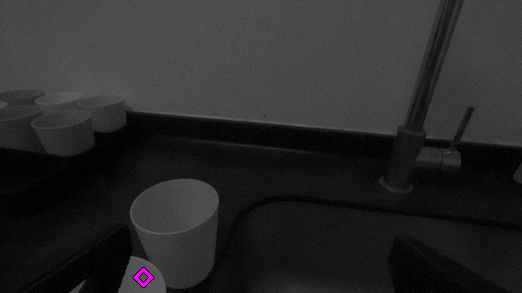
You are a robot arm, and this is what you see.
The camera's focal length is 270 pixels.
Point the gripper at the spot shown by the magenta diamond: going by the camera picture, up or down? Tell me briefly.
Down, toward the spot shown by the magenta diamond.

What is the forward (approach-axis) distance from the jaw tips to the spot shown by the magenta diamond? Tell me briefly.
4.2cm ahead.

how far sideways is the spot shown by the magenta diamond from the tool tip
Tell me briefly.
8.0cm to the left.

